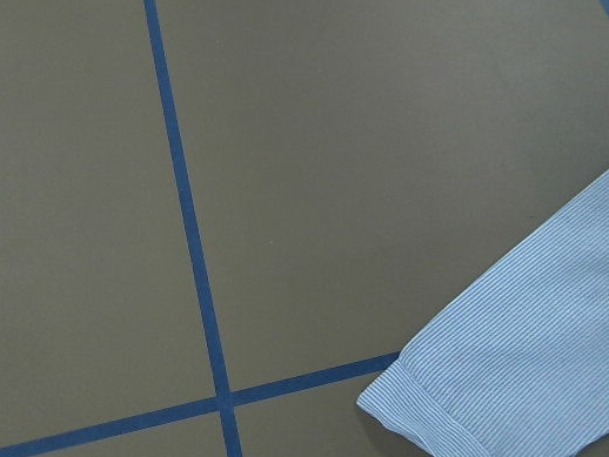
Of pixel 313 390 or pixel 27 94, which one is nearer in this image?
pixel 313 390

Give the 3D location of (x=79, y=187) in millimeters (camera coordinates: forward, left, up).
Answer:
(423, 175, 32)

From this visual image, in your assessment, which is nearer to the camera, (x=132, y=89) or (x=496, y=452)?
(x=496, y=452)

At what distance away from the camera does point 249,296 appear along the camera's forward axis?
397 millimetres

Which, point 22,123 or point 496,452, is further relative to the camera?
point 22,123

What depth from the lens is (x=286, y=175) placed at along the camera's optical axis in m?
0.431

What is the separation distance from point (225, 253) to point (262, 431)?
0.130 m

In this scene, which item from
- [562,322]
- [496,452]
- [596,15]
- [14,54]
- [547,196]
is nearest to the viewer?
[496,452]

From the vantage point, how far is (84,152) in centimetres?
43.3

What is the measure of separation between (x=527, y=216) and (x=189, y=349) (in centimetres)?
27.3

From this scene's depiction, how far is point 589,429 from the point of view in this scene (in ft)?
1.217

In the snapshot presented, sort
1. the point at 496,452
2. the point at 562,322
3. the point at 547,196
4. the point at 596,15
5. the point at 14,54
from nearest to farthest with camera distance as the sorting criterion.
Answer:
1. the point at 496,452
2. the point at 562,322
3. the point at 547,196
4. the point at 14,54
5. the point at 596,15

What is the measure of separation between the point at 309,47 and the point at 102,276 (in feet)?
0.839

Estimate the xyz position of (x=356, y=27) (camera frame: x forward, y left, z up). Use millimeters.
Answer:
(482, -45, 175)

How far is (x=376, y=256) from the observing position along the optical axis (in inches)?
16.17

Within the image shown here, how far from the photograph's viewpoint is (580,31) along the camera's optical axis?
1.596 ft

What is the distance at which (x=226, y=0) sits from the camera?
0.488 m

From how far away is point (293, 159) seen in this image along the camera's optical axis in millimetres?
436

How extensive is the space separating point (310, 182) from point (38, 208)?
21.1cm

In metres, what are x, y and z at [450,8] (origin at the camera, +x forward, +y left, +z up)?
(0.491, -0.129, 0.195)

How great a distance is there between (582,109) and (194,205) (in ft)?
1.072

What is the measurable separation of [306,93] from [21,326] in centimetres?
28.3

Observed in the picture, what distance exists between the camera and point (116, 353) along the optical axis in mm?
381
